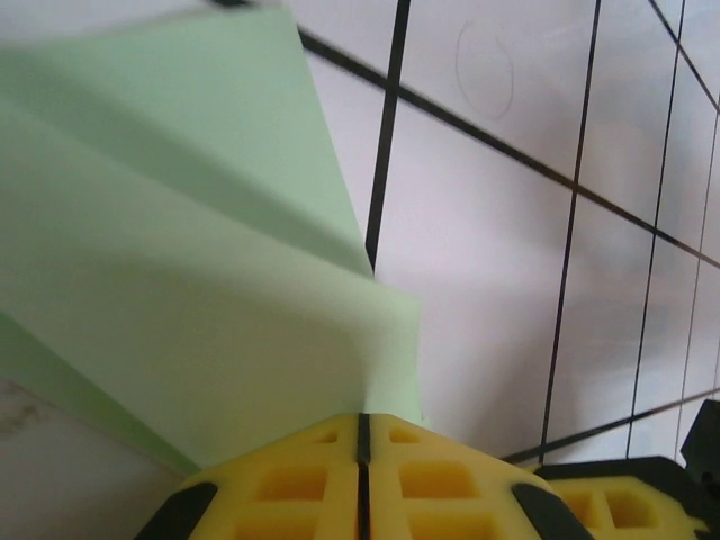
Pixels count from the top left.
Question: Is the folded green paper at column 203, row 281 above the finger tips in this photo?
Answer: Yes.

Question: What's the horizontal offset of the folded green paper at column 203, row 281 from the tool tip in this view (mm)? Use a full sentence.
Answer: The sideways correction needed to align the end effector with the folded green paper at column 203, row 281 is 28mm to the left.

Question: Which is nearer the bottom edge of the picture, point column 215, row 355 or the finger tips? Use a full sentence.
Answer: The finger tips are closer to the bottom edge than point column 215, row 355.

